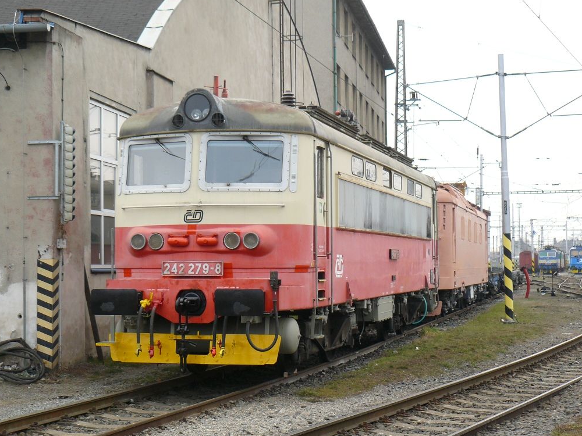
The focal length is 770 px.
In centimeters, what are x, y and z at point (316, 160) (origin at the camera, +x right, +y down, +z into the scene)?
(32, -72, 965)

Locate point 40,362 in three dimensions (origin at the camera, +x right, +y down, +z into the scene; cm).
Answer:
(-334, 193, 1024)

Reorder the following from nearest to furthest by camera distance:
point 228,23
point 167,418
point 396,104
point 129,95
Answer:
point 167,418 < point 129,95 < point 228,23 < point 396,104

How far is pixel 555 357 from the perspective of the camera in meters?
13.1

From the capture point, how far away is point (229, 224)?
913 cm

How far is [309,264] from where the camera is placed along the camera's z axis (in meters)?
9.36

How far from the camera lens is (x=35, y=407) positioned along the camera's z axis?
848 cm

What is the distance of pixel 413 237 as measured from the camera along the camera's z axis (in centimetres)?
1483

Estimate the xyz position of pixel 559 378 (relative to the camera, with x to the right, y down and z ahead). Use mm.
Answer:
(3848, 2297, 10986)

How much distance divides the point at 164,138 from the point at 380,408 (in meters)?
4.21

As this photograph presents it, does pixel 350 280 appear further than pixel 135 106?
No

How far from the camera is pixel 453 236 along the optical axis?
19.8 m

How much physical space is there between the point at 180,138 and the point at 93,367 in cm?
397

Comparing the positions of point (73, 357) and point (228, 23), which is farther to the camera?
point (228, 23)

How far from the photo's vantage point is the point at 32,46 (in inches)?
431

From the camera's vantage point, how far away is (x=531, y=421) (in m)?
8.10

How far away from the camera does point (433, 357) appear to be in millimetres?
12197

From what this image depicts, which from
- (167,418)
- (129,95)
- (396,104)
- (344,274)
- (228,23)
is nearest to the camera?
(167,418)

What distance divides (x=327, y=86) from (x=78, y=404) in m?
24.4

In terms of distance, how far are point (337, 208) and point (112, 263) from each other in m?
3.25

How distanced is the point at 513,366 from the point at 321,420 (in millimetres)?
4746

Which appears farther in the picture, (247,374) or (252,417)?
(247,374)

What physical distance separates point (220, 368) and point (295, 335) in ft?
5.87
